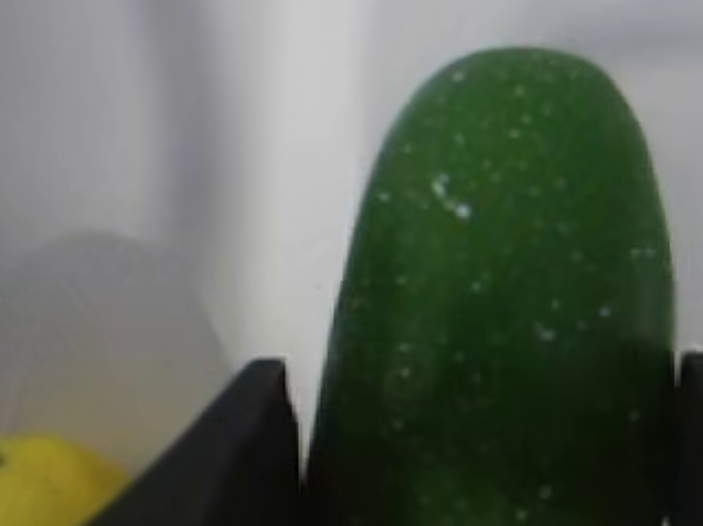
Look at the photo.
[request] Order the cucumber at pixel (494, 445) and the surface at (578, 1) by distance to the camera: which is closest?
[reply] cucumber at pixel (494, 445)
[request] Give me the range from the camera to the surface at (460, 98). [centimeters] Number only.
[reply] 11.7
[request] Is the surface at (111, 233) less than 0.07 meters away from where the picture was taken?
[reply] no
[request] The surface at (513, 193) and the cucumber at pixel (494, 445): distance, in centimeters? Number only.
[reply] 2.5
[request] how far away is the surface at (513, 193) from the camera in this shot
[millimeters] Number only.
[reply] 110
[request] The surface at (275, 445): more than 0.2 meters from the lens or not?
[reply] no
